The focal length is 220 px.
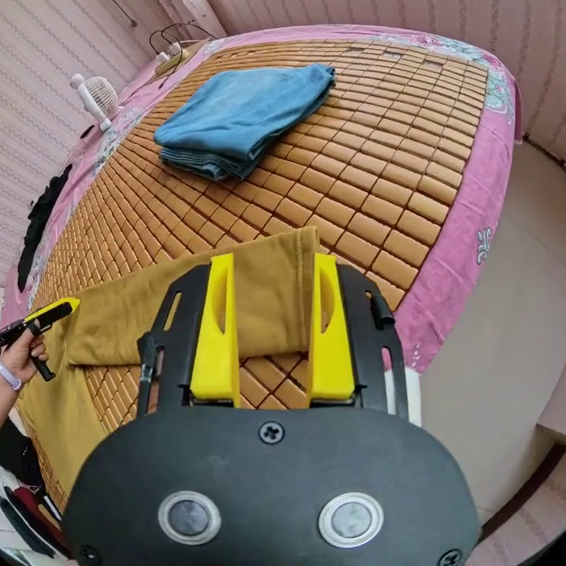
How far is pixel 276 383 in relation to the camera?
0.678ft

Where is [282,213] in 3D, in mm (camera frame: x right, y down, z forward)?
(0, -77, 242)

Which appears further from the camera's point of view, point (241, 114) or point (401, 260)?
point (241, 114)

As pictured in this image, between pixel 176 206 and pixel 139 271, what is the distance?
113mm

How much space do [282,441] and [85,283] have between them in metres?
0.524

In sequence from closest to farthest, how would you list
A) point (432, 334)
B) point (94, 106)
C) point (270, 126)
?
point (432, 334) < point (270, 126) < point (94, 106)

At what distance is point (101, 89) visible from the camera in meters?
0.511

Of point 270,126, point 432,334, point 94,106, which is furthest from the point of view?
point 94,106

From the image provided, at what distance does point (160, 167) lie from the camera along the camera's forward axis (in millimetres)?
364

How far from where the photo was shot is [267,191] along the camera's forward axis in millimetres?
256

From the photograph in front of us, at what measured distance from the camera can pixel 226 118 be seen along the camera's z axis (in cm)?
27.7

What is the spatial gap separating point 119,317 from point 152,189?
0.237 metres

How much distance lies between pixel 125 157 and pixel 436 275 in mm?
714

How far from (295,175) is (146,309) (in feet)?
0.860

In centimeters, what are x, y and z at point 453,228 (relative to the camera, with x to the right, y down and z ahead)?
(16.4, -4.7, 17.6)

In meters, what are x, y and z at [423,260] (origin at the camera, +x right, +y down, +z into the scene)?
(0.127, -0.017, 0.180)

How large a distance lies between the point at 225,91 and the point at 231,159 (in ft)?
0.754

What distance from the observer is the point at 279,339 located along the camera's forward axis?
20.6 cm

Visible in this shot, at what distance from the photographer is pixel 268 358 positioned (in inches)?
8.44

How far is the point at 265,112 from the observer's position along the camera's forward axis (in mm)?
257

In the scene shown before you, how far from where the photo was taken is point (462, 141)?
181 millimetres

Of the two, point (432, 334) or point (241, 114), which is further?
point (241, 114)

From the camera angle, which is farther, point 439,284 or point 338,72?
point 338,72
